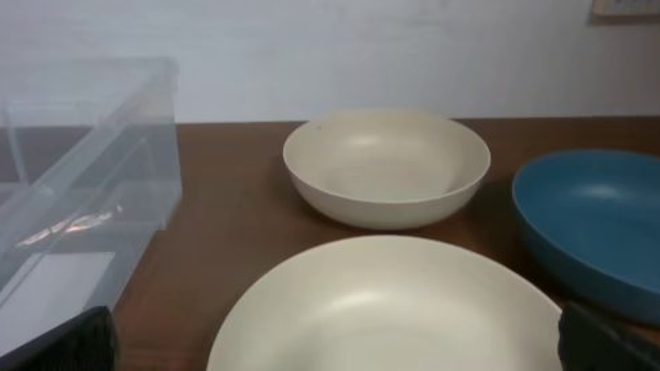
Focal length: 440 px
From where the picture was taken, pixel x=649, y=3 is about 21 in away.
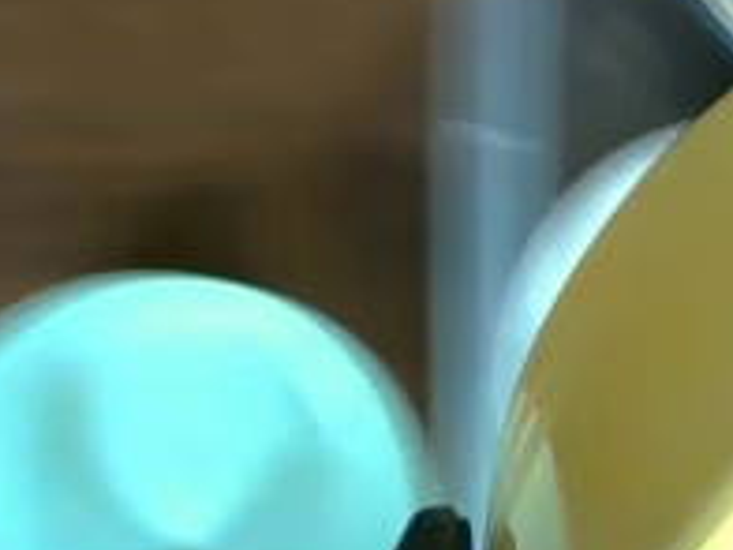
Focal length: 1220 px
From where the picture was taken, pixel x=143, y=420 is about 13 in away.
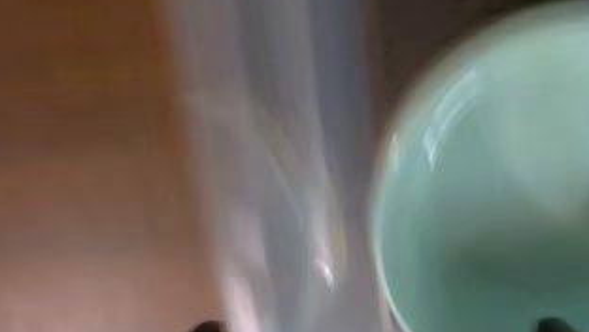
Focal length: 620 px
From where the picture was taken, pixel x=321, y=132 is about 9 in away.
